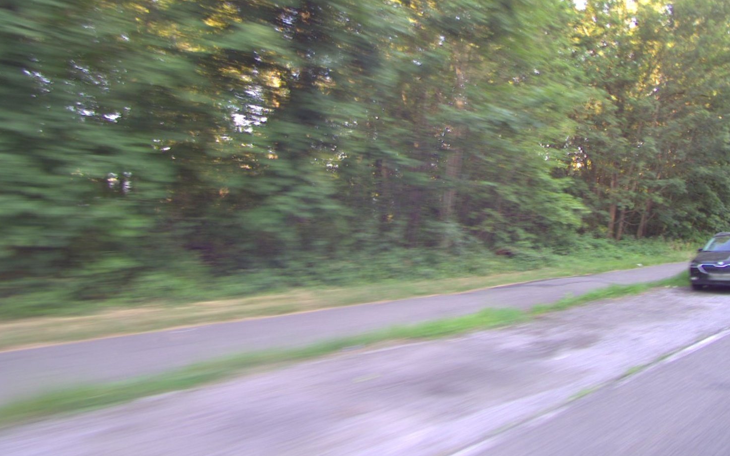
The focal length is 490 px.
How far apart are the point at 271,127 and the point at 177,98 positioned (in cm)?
170

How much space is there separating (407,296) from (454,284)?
1969mm

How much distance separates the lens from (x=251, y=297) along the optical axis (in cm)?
881

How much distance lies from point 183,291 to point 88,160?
2.60m

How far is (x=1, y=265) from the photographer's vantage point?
7.13m

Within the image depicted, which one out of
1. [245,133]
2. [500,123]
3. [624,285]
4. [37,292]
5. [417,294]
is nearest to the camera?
[37,292]

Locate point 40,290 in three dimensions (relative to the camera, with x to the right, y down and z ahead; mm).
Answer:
(-4821, 894, 7474)

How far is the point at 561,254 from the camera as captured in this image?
17.2 metres

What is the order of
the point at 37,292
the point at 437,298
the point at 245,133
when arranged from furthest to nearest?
the point at 437,298
the point at 245,133
the point at 37,292

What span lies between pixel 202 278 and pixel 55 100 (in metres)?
3.99

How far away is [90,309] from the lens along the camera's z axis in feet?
24.5

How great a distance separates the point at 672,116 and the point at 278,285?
2305 centimetres

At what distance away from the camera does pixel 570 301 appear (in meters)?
9.87

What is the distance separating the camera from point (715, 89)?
25192 mm

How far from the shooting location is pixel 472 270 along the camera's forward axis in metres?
13.6

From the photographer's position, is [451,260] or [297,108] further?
[451,260]

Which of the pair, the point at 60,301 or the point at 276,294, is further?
the point at 276,294

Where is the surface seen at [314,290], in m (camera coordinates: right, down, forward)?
(-0.99, 1.19, 9.75)

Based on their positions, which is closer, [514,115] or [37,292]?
[37,292]

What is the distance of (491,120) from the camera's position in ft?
37.4

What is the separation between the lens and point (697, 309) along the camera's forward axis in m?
8.98

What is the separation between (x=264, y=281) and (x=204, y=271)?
1.57m

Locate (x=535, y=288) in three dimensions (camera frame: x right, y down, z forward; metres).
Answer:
(3.86, 1.32, 11.13)
